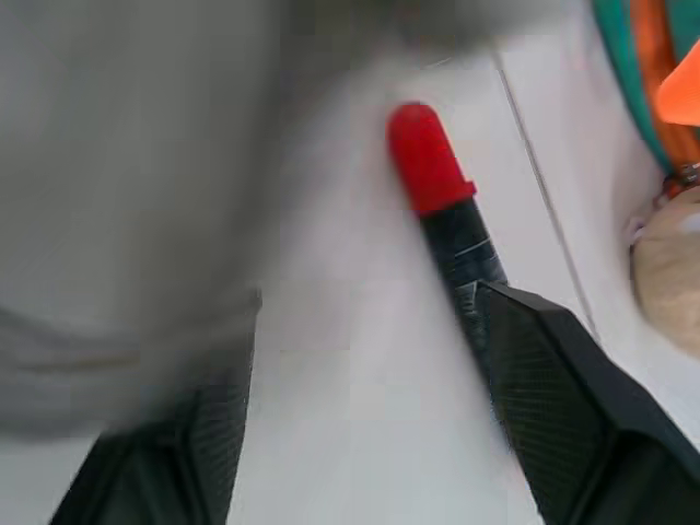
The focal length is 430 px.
Question: For this image, determine the depth of the surface at x=604, y=181. Report lengths in cm. Just the number.
Answer: 20.8

Question: How far does the surface at x=597, y=97 sit from the surface at x=634, y=385 (cm)? Just the number.
Answer: 20.2

Question: delta depth the surface at x=356, y=155 vs the surface at x=638, y=391 (cm)? Just the number.
Answer: 7.5

Question: Quick one: depth of the surface at x=634, y=385 (cm)? Just the number.
Answer: 6.1

Question: Find which of the surface at x=481, y=220 and the surface at x=597, y=97 lies farther from the camera.
Answer: surface at x=597, y=97

Question: What's the camera depth reading for the surface at x=658, y=343 (cm)? Just the number.
Answer: 20.8

Question: Calculate the distance from the surface at x=638, y=391 to the surface at x=481, y=220. Report lengths in cm. Just the number.
Answer: 9.5

